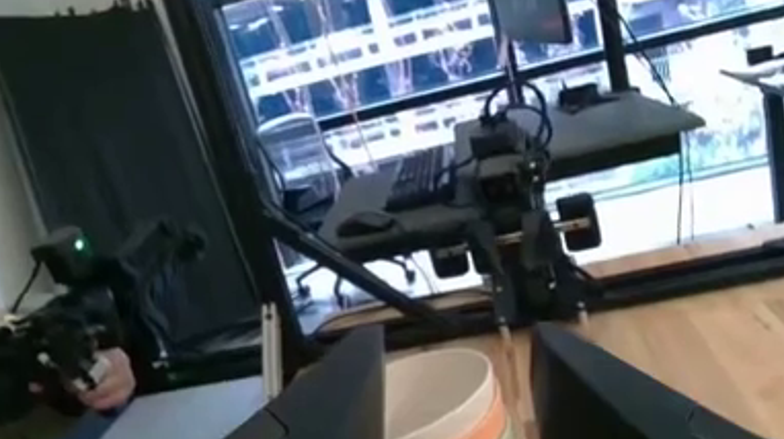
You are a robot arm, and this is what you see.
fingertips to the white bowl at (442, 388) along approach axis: 34.7 cm
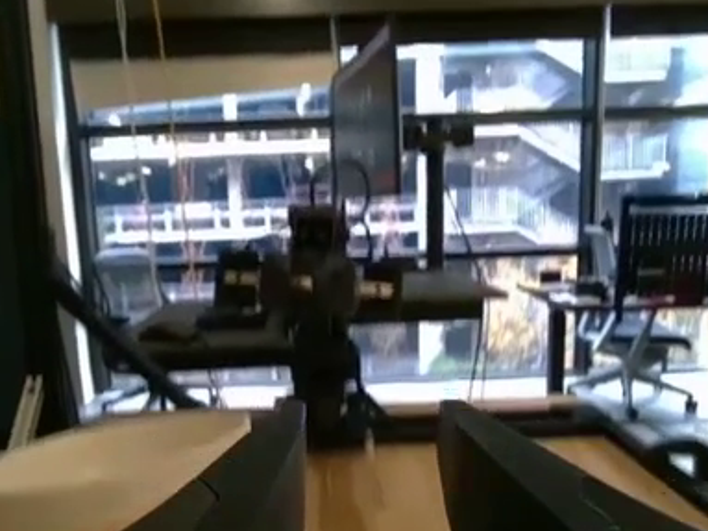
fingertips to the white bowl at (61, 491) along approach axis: 11.7 cm
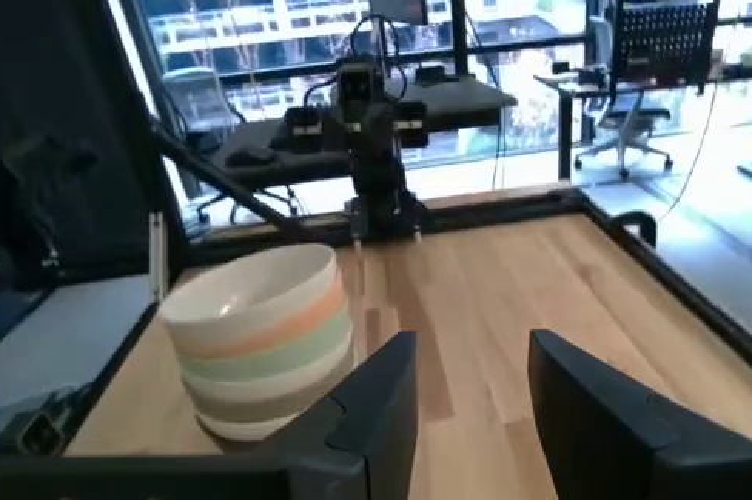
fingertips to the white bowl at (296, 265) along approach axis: 35.3 cm
